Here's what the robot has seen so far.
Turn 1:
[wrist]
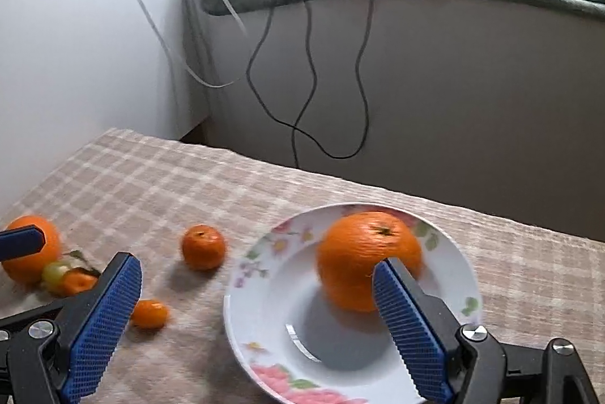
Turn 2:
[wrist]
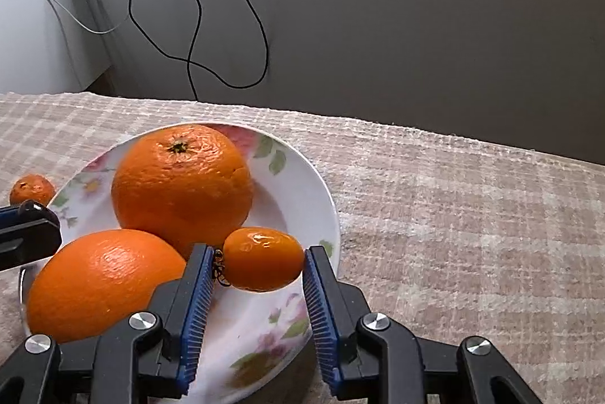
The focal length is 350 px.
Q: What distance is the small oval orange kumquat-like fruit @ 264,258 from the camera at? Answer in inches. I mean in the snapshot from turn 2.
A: 4.4 inches
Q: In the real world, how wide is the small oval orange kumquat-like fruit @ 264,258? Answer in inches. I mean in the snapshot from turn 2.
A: 1.1 inches
